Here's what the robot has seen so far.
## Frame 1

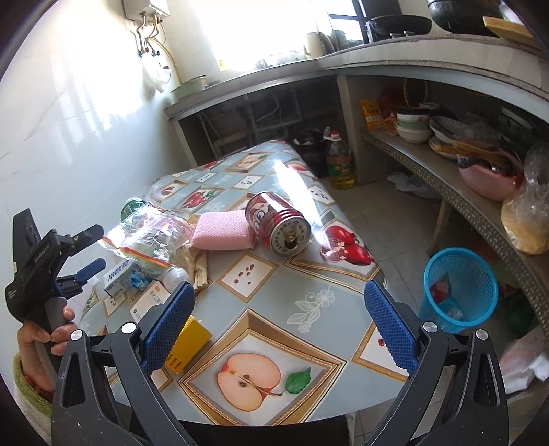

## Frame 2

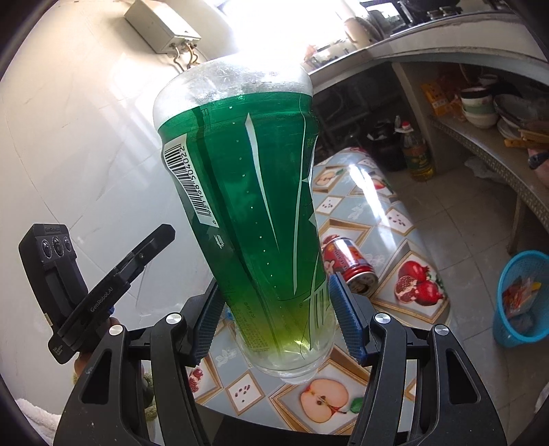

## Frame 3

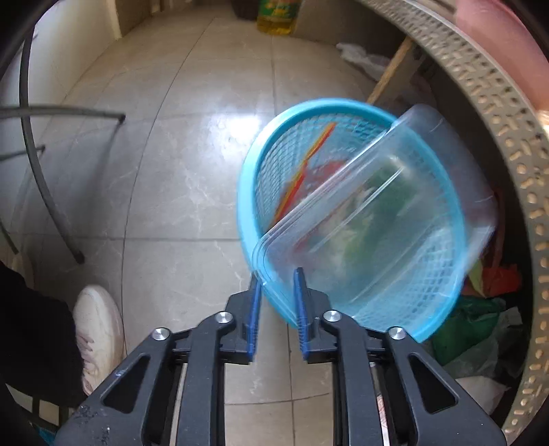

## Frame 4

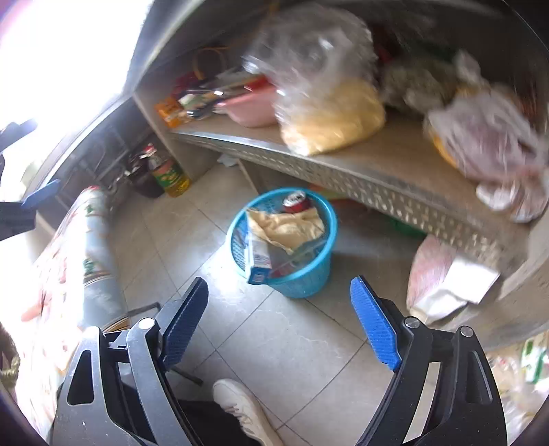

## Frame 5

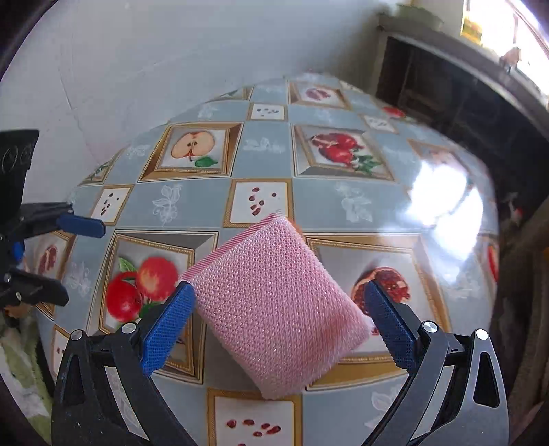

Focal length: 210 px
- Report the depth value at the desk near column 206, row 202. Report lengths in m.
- 0.214 meters.
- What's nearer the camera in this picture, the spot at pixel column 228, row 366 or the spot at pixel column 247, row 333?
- The spot at pixel column 247, row 333.
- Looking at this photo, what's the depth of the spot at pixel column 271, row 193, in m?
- 0.222 meters.
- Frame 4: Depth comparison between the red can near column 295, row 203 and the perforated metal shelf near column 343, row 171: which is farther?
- The red can.
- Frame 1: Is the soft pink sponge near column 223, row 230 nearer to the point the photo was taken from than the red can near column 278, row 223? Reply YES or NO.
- NO.
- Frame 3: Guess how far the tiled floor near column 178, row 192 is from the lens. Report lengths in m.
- 0.365 meters.
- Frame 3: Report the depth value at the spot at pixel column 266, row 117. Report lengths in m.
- 0.454 meters.
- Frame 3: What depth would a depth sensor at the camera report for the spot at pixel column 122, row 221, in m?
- 0.327 meters.
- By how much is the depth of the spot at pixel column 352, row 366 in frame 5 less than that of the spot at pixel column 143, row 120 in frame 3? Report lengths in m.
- 0.277 meters.
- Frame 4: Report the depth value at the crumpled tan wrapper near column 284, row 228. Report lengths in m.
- 0.434 meters.
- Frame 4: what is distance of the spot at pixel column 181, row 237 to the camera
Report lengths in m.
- 0.885 meters.
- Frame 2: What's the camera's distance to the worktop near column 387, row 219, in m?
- 0.364 meters.
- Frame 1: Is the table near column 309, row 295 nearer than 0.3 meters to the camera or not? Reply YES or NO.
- YES.
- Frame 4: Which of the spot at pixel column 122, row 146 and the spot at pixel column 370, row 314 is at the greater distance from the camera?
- The spot at pixel column 122, row 146.
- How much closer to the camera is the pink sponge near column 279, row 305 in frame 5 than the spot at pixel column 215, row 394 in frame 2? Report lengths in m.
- 0.178 meters.
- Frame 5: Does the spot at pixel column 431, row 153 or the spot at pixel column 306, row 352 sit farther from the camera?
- The spot at pixel column 431, row 153.
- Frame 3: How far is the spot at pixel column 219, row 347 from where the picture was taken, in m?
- 0.060 meters.
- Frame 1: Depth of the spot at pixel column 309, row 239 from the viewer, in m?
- 0.298 meters.
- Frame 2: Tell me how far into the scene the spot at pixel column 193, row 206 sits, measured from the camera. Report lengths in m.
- 0.070 meters.
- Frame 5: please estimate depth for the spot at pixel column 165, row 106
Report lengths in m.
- 0.310 meters.
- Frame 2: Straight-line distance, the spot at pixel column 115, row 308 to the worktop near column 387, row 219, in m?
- 0.663 meters.
